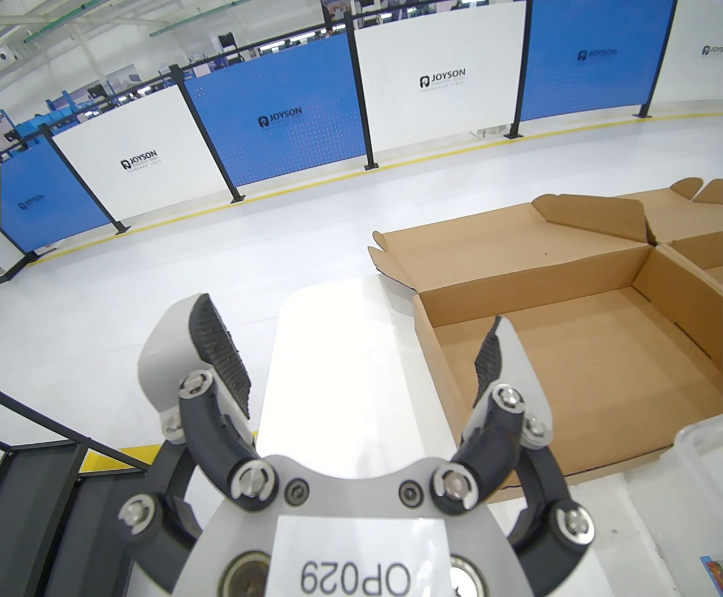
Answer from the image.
What's the camera depth reading for pixel (x=421, y=161)? Give it in meters.
=> 2.68
Could you check if pixel (x=228, y=168) is closer to the camera than 6 meters? Answer yes or no.
=> yes
Which is further off, pixel (x=522, y=365) or pixel (x=612, y=210)?
=> pixel (x=612, y=210)
Any idea how far pixel (x=117, y=134) is from pixel (x=522, y=365)? Give it in meters.
=> 3.69
Now find how far pixel (x=421, y=161) is from pixel (x=250, y=105). Give it in meters.
=> 1.72
Pick the nearer of pixel (x=250, y=105) and pixel (x=582, y=156).
=> pixel (x=582, y=156)
What's the depth of pixel (x=117, y=134) in this frame? Give it in meters.
=> 2.44
